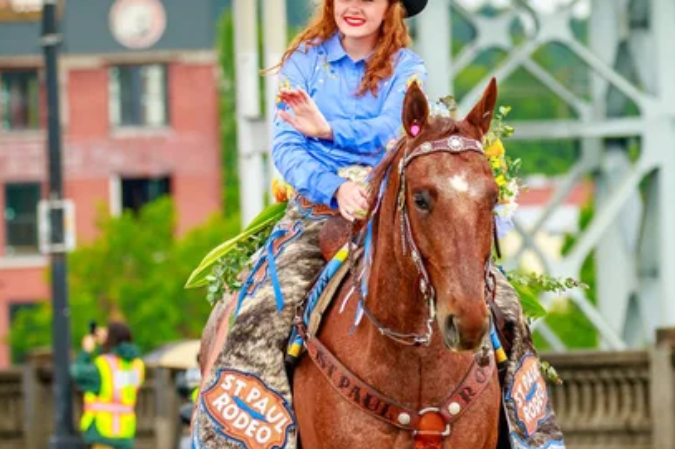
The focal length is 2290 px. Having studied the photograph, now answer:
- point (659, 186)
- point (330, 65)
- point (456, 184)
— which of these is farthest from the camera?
point (659, 186)

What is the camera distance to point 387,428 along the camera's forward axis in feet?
26.7

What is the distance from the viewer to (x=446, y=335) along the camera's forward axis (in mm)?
7390

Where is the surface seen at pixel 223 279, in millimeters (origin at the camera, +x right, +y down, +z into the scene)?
(-497, 238, 9950)

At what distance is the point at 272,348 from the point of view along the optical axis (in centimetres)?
879

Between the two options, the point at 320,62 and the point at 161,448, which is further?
the point at 161,448

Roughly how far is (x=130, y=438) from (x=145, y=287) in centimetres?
5424

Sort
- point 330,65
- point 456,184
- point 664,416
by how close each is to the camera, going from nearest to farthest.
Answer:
point 456,184 < point 330,65 < point 664,416

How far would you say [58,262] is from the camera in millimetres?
28707

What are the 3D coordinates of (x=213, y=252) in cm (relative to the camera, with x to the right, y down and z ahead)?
(-54, 12, 990)

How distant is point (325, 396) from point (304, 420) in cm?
27

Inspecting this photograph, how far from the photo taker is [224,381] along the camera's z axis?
8.85 meters

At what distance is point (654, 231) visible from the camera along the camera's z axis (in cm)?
2579

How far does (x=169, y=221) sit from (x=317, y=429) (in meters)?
67.7

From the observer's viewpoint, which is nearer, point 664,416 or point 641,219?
point 664,416

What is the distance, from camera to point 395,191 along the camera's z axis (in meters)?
7.98

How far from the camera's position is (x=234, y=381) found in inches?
347

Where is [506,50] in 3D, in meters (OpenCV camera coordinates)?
(1.93, -1.99, 26.09)

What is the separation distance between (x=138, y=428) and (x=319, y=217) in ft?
59.5

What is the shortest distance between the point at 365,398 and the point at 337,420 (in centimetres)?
15

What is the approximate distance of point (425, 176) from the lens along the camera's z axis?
768cm

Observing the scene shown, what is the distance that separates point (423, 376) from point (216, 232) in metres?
67.9

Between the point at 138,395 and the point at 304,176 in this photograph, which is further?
the point at 138,395
